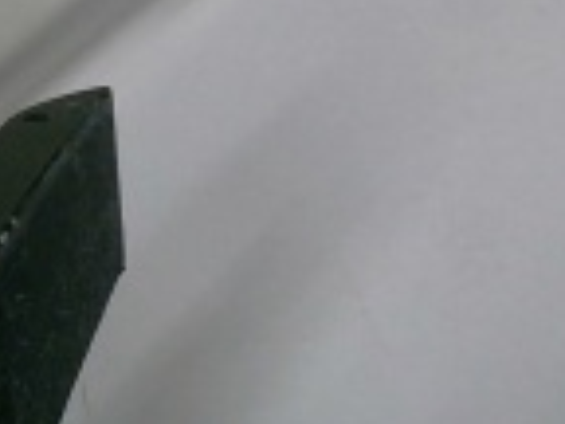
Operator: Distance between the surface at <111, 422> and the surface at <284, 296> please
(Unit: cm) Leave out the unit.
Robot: 3.7
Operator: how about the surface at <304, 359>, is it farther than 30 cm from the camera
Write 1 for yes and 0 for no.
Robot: 0
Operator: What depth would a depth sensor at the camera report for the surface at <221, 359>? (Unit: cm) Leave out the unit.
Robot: 15.4
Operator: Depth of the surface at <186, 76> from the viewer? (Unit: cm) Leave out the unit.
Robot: 17.4
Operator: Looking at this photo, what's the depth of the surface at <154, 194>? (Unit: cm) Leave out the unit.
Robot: 16.3
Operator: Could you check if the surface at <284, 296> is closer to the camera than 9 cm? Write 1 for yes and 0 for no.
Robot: 0
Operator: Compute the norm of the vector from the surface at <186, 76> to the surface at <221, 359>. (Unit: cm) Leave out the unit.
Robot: 5.8
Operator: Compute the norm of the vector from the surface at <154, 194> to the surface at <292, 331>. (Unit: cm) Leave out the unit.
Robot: 3.6
